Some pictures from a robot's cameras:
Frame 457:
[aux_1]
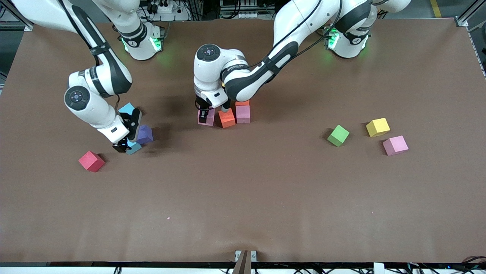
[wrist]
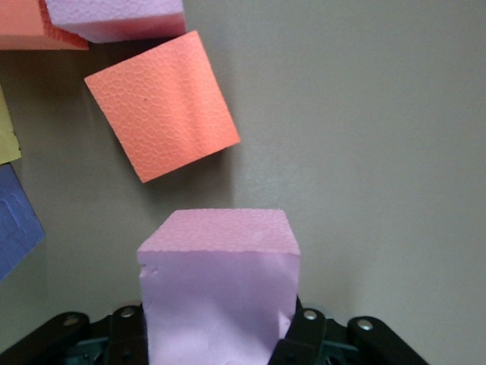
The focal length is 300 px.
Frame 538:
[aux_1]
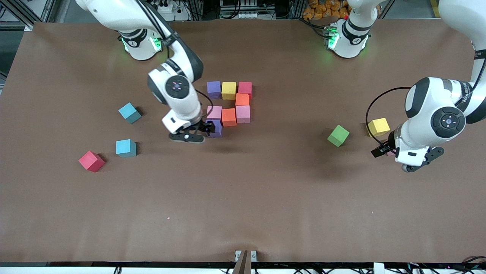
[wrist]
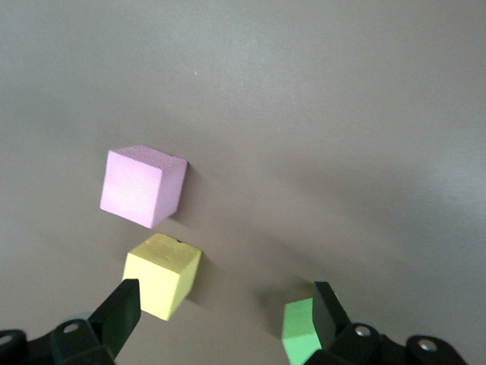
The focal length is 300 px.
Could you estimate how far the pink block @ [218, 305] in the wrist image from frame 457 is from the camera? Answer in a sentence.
I'd estimate 11.0 cm.

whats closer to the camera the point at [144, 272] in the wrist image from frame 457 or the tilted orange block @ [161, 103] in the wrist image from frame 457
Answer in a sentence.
That would be the point at [144, 272] in the wrist image from frame 457.

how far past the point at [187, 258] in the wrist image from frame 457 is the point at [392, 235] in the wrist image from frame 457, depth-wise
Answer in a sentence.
The point at [392, 235] in the wrist image from frame 457 is farther by 16.7 cm.

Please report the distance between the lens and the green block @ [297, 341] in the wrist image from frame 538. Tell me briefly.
28.2 cm.

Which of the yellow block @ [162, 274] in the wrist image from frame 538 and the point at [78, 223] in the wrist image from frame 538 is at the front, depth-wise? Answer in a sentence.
The yellow block @ [162, 274] in the wrist image from frame 538 is closer to the camera.

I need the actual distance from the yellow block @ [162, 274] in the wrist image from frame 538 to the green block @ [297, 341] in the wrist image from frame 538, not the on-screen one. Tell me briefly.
About 15.0 cm apart.

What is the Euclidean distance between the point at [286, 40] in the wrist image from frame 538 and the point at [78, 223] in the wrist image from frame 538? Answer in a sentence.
They're about 33.8 cm apart.

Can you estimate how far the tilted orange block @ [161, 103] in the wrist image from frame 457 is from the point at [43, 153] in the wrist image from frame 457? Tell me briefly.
Just about 11.5 cm.

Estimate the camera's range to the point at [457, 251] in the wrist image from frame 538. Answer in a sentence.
It's 29.3 cm away.

